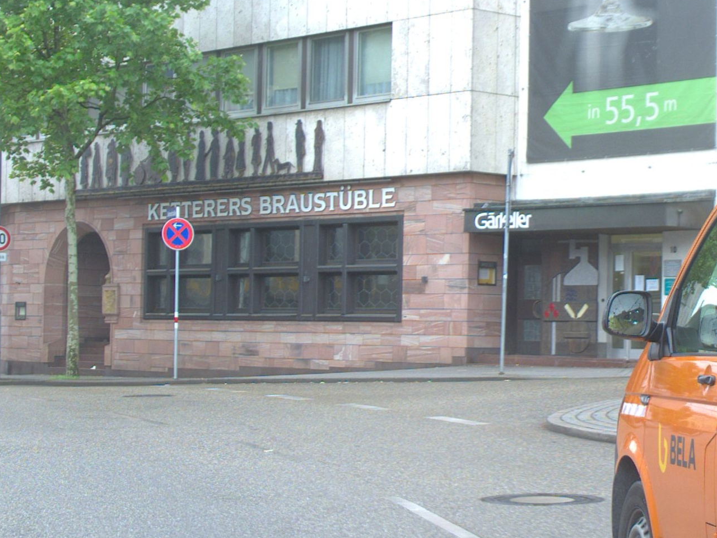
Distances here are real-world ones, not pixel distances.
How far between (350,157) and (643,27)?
7.40 meters

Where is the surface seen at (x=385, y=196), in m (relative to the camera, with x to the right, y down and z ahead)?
(0.56, -1.50, 40.15)

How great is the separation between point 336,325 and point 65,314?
11034 mm

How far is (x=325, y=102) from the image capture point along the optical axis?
41459 millimetres

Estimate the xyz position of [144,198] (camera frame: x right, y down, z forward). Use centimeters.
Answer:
(-516, -168, 4647)

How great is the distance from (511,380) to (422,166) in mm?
8146

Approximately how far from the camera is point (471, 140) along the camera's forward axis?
37801 mm

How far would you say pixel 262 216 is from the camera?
4340cm

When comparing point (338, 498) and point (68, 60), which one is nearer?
point (338, 498)

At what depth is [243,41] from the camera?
4361 centimetres

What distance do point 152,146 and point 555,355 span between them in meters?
9.41

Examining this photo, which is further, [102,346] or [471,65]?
[102,346]

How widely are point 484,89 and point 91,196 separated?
9.25 meters

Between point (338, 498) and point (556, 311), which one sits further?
point (556, 311)

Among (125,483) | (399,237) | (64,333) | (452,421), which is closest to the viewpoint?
(125,483)

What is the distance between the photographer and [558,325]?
37.4 meters

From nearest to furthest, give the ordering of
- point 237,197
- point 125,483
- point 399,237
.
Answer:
point 125,483, point 399,237, point 237,197

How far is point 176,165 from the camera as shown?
40.3 metres

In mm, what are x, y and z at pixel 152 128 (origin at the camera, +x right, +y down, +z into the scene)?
(-4302, -2907, 40089)

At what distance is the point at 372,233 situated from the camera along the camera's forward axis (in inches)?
1608

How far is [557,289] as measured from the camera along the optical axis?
1494 inches

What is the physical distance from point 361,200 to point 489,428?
1891 cm

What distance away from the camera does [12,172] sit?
51274 mm
